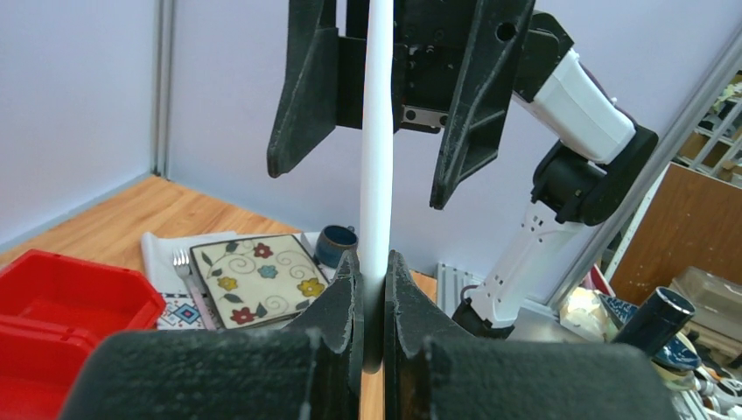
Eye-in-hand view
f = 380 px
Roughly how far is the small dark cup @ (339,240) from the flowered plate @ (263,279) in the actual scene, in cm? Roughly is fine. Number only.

19

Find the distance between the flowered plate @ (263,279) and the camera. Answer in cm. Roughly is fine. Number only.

68

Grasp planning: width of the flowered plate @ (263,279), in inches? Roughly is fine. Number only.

8

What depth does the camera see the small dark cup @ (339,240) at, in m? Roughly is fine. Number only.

0.81

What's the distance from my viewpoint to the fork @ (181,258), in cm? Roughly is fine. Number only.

67

